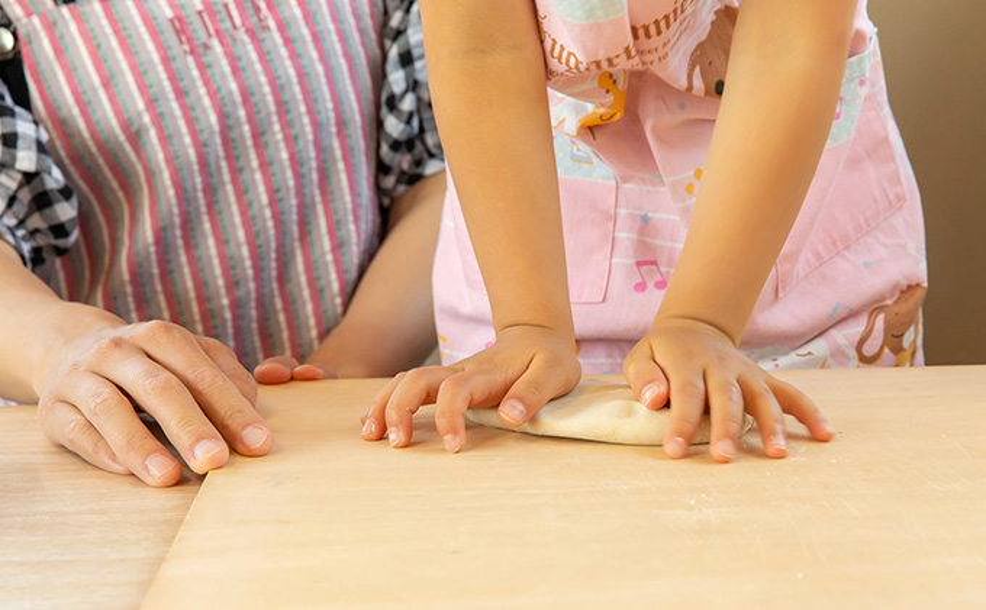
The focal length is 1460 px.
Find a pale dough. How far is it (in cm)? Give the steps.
Position in the image: (596, 418)
Endpoints: (466, 412), (750, 423)
Span in pixels = sqrt((750 - 466)^2 + (423 - 412)^2) = 284 px
Actual span ≈ 15.5 cm
Distance = focal length * actual span / span in pixels = 1460 * 15.5 / 284 = 79.7 cm
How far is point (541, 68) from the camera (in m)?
0.925
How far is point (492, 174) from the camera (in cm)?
90.4
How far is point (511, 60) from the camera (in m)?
0.910
